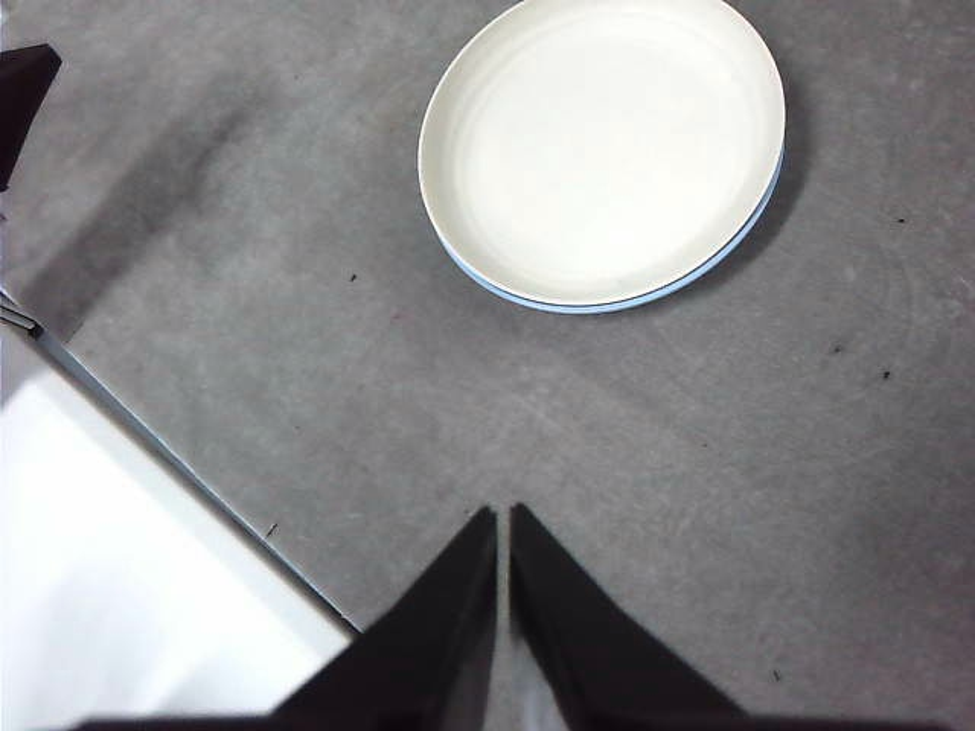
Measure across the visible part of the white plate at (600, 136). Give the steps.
Real size ≈ 19.8 cm
Edges: (419, 156), (780, 156)
Apparent size = 780 - 419 = 361 px
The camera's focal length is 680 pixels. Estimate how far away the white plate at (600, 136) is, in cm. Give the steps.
Distance = focal length * real size / apparent size = 680 * 19.8 / 361 = 37.3 cm
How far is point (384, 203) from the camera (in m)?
0.445
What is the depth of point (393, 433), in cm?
38.7
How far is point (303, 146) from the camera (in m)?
0.478
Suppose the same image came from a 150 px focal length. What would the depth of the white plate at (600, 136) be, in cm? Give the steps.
Distance = focal length * real size / apparent size = 150 * 19.8 / 361 = 8.2 cm
